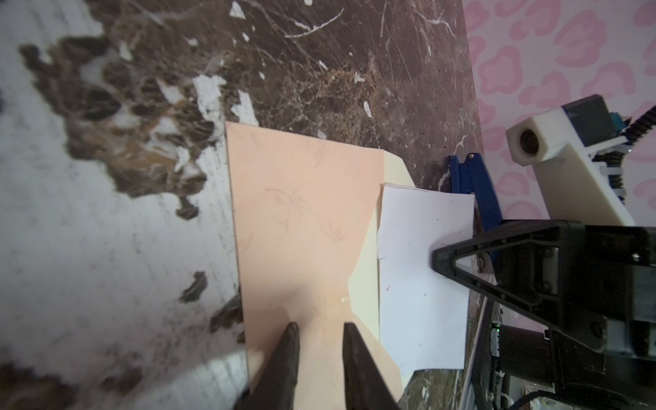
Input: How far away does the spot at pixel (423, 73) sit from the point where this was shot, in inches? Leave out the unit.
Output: 10
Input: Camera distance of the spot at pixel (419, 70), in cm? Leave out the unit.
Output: 24
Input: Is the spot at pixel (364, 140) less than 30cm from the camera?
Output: Yes.
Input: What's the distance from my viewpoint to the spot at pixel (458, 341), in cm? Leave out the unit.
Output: 18
